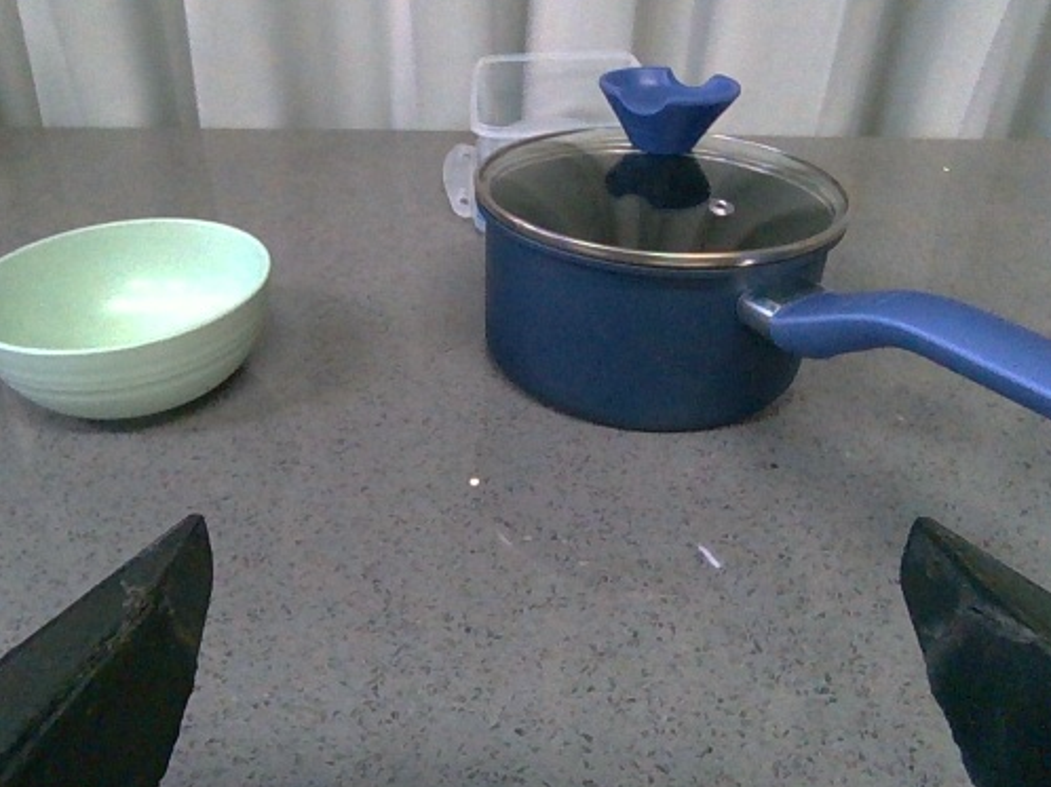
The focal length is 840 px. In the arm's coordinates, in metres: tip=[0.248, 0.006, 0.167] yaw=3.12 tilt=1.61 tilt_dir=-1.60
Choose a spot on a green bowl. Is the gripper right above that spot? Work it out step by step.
Green bowl: at (110, 313)
Where the gripper would land: below the image
Offset right in the image ≈ -0.201 m
Offset up in the image ≈ 0.319 m
Image right, in the arm's axes = (cos(yaw), sin(yaw)) = (cos(3.12), sin(3.12)) = (-1.000, 0.022)
Image up, in the arm's axes = (-sin(yaw), cos(yaw)) = (-0.022, -1.000)
Move = offset right · image right + offset up · image up = -0.201 · (-1.000, 0.022) + 0.319 · (-0.022, -1.000) = (0.194, -0.323) m
Target = tip + move = (0.248, 0.006) + (0.194, -0.323) = (0.442, -0.317) m
Distance to move = √(0.194² + (-0.323)²) = 0.377 m
Lined up (within 0.02 m)? 0.377 ≥ 0.02, so no
